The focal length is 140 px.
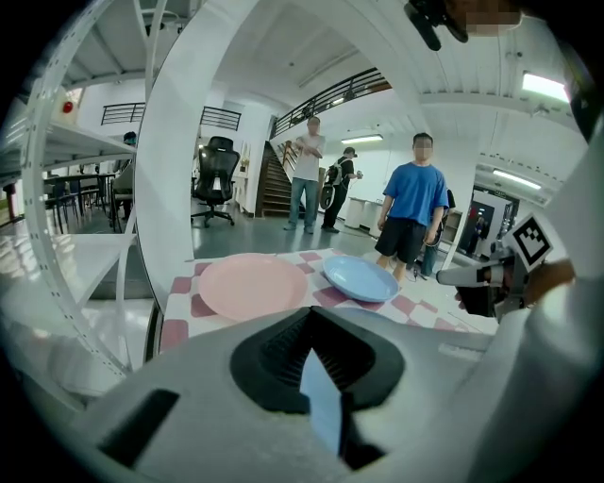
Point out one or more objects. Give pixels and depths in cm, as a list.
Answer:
- office chair (216, 179): 156.7 cm
- blue shirt (413, 204): 103.9 cm
- pink plate (250, 287): 32.3 cm

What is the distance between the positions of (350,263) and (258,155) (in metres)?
2.67

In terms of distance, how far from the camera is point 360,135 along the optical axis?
3.17m

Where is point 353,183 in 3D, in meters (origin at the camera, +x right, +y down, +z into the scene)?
(1.355, -1.542, 3.806)

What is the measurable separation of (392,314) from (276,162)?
17.560ft

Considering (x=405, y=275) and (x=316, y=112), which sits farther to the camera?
(x=316, y=112)

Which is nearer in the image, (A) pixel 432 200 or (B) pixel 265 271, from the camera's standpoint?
(B) pixel 265 271

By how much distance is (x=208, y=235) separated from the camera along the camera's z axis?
1.46m

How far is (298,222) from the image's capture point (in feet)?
9.60

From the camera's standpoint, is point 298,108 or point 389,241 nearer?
point 389,241

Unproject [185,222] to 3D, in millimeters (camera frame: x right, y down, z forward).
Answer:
(-646, -82, 627)

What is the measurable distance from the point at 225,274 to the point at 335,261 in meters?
0.36

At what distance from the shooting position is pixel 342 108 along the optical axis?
2511 millimetres

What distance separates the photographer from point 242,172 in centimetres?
269.9

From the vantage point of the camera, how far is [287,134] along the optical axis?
171.64 inches

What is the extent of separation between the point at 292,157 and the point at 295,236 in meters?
3.45

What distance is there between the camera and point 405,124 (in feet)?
7.00

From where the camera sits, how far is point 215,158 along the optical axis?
1438 millimetres
